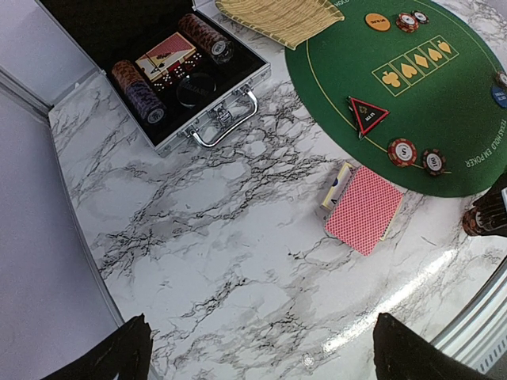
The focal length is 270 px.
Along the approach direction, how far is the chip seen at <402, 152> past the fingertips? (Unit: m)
That'd be 0.262 meters.
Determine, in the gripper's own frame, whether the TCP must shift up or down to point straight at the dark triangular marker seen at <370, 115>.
Shift up.
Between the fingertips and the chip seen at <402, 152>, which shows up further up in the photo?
The chip seen at <402, 152> is further up in the photo.
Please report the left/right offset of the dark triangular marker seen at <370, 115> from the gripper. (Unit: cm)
15.6 centimeters right, more or less.
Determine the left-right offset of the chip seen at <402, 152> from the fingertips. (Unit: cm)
Should be 19.6 centimeters right.
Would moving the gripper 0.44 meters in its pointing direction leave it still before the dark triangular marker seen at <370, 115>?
nope
